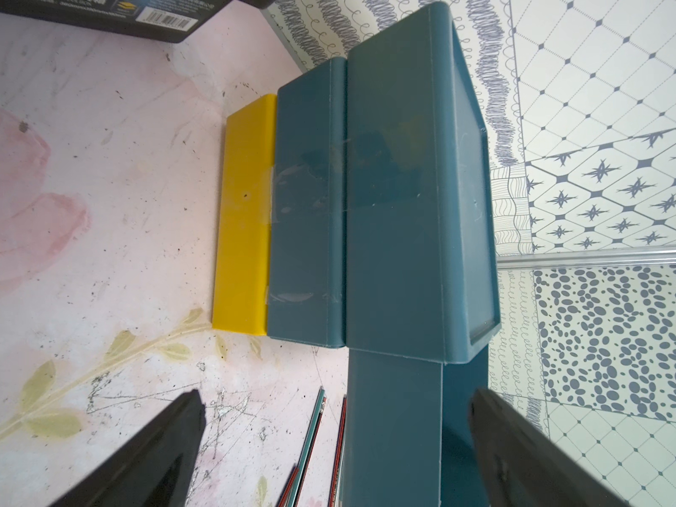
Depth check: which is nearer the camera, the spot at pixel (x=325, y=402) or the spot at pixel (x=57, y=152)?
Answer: The spot at pixel (x=57, y=152)
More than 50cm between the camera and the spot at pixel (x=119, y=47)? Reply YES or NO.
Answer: NO
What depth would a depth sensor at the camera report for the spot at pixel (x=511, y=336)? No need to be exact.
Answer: 79cm
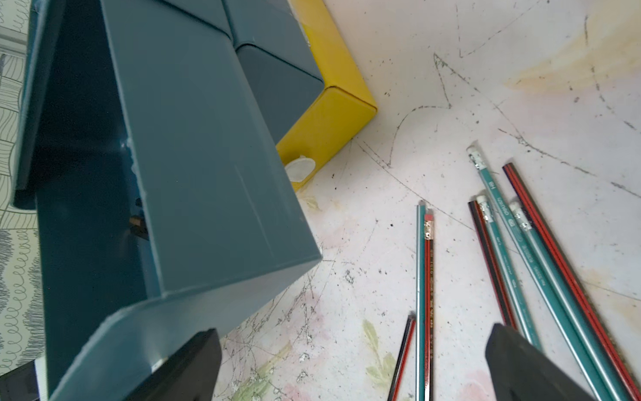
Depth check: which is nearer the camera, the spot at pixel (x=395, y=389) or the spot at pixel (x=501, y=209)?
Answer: The spot at pixel (x=501, y=209)
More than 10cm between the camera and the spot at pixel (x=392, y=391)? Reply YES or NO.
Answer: YES
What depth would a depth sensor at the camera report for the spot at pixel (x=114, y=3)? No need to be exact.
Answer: 12cm
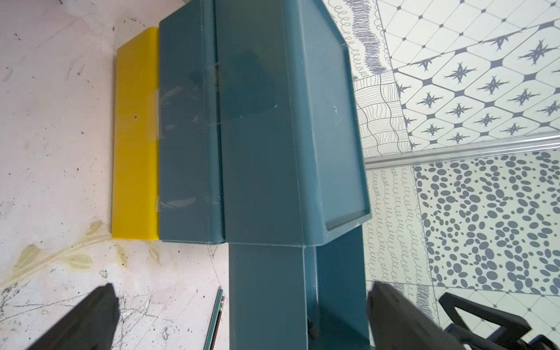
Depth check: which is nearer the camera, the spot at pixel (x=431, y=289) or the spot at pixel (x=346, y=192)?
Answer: The spot at pixel (x=346, y=192)
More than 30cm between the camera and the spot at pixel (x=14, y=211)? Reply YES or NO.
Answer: NO
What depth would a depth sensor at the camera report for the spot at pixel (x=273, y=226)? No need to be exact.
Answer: 18cm
